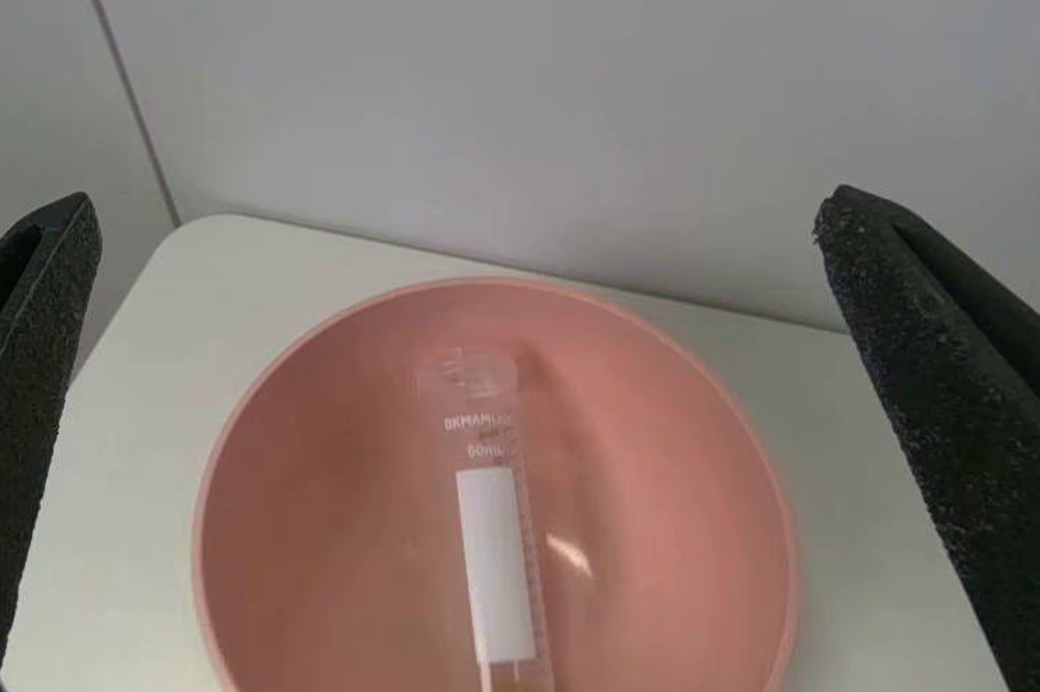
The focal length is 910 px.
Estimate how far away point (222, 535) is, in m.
0.238
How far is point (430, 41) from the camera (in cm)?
30.3
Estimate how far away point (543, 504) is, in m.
0.295
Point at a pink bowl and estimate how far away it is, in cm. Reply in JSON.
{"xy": [325, 531], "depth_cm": 28.2}
